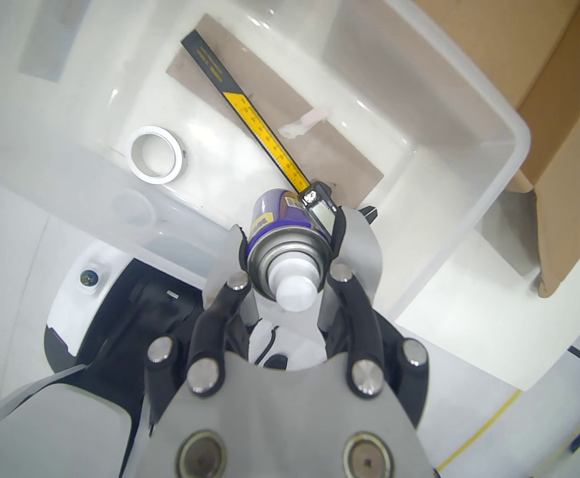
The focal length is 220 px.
Is it more than 9 cm from the camera to the yellow-and-black caliper located at (254,121)?
(1) No
(2) Yes
=> (2)
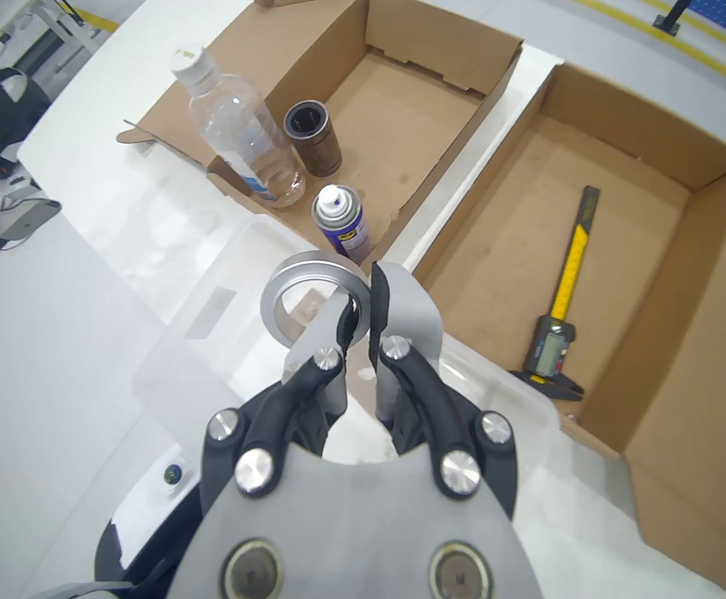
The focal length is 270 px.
Is it more than 10 cm from the camera to the spray can located at (339,225)?
(1) Yes
(2) No
=> (1)
